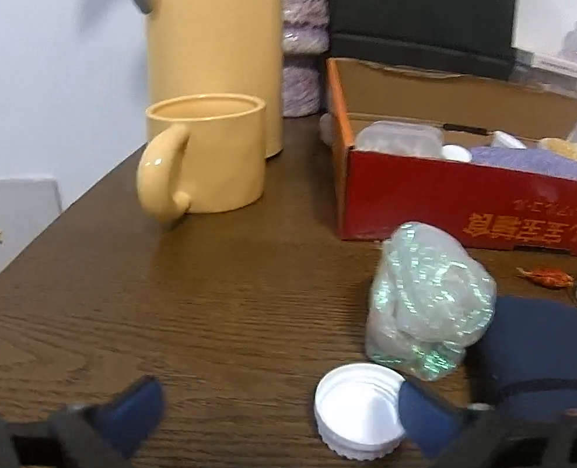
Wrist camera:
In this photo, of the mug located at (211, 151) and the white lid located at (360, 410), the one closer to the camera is the white lid.
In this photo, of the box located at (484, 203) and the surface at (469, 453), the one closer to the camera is the surface at (469, 453).
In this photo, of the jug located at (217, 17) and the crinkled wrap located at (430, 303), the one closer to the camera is the crinkled wrap.
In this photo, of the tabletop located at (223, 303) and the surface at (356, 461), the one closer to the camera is the surface at (356, 461).
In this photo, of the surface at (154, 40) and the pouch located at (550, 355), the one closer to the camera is the pouch located at (550, 355).
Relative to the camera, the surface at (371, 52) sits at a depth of 22in.
